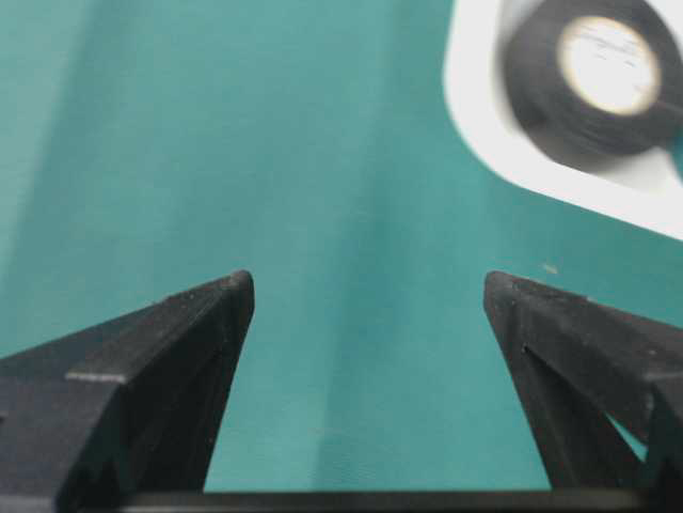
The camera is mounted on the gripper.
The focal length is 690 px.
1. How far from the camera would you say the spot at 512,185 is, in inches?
10.2 inches or so.
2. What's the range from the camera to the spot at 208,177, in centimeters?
Depth: 23.0 centimeters.
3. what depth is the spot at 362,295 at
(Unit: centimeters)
Close to 23.6 centimeters.
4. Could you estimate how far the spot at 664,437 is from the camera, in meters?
Looks like 0.082 meters.
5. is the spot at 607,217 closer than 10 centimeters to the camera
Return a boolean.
False
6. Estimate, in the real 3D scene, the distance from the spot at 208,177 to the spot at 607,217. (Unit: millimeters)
It's about 152 millimeters.
